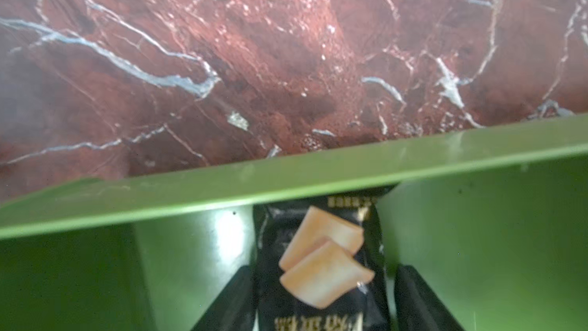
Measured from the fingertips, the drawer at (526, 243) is 79 mm away.
